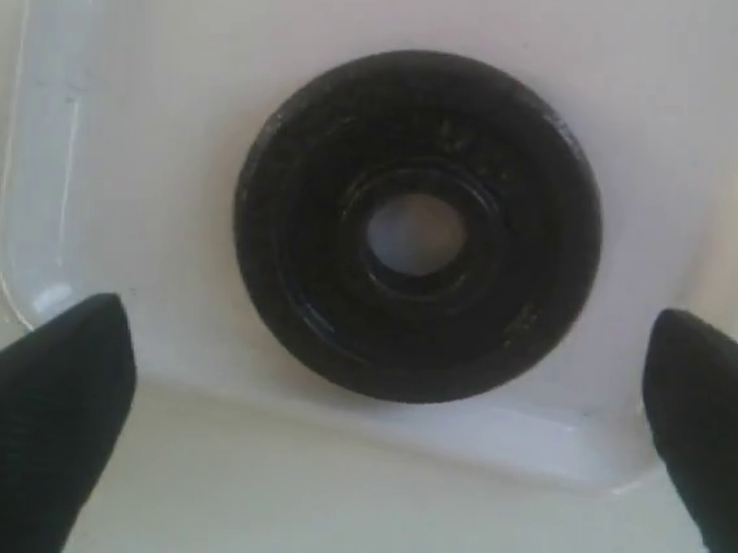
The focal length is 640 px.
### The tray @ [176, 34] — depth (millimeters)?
I'd estimate 168 mm.

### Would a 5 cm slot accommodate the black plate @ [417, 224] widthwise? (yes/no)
no

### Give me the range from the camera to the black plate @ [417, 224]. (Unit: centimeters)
It's about 17.6 cm away.

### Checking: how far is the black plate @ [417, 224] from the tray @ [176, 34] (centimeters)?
~8.0 cm

